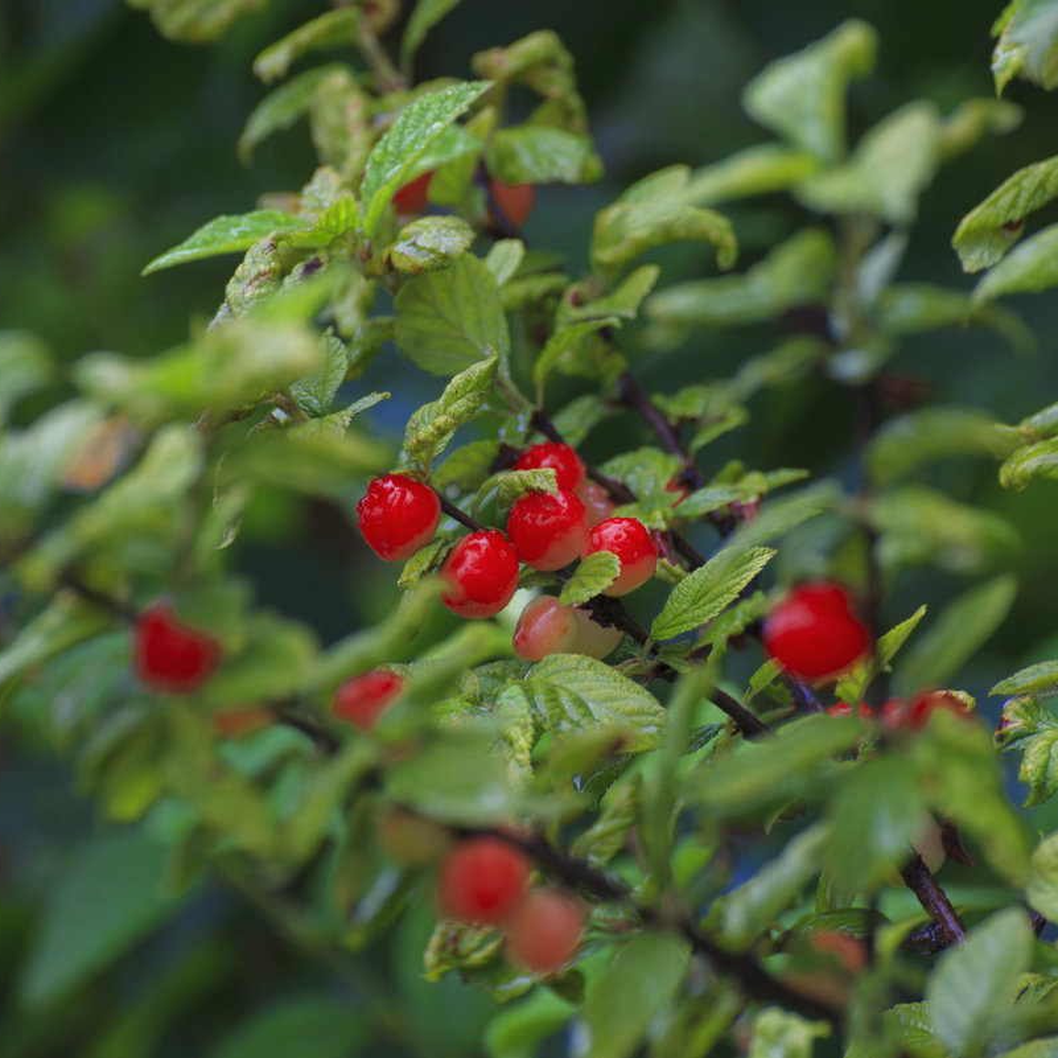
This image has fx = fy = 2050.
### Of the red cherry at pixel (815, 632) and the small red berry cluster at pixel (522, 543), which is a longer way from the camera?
the small red berry cluster

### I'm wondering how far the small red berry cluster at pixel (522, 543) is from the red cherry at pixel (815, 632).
about 73 millimetres

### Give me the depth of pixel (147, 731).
about 231 millimetres

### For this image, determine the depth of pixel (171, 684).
about 229 millimetres

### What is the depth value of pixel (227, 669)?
about 227 millimetres

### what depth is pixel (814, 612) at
about 231 millimetres

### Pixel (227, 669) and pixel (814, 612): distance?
about 66 millimetres

